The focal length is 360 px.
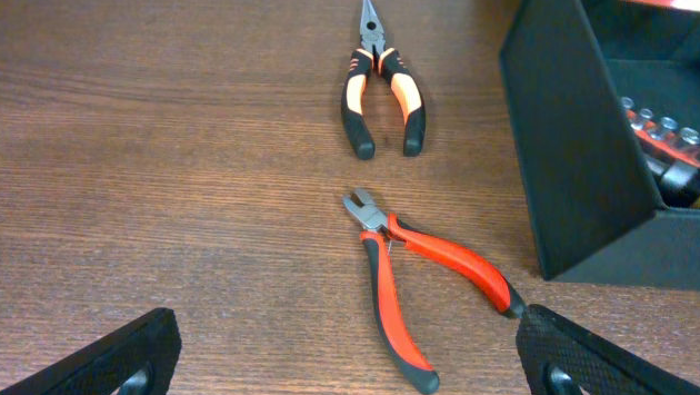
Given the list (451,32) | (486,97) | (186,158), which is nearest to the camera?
(186,158)

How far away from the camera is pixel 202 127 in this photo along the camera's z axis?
24.8 centimetres

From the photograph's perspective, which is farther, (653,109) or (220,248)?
(653,109)

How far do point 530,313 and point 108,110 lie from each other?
0.290m

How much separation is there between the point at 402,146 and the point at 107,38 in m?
0.261

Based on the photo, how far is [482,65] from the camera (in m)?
0.276

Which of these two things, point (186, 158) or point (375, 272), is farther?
point (186, 158)

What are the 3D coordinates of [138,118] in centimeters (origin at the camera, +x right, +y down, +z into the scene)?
(-14.9, -5.5, 25.2)

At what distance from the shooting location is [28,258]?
20.2 centimetres

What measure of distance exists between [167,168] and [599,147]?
0.240 metres

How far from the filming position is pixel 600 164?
0.518 ft

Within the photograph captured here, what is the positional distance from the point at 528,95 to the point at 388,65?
9.5 centimetres

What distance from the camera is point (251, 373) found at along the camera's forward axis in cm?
17.2

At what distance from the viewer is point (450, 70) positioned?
273mm

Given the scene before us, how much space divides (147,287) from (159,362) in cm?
12.5

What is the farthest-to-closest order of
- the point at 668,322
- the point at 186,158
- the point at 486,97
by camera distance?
the point at 486,97 > the point at 186,158 > the point at 668,322

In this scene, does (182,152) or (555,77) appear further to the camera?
(182,152)

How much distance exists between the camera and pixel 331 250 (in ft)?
0.665

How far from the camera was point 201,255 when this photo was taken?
202 mm

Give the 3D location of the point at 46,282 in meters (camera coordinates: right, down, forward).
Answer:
(-0.166, 0.046, 0.195)

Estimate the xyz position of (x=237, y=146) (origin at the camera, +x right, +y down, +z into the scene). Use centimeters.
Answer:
(-7.5, -3.4, 24.0)

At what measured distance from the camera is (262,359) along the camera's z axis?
175mm

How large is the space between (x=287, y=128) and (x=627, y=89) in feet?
0.805
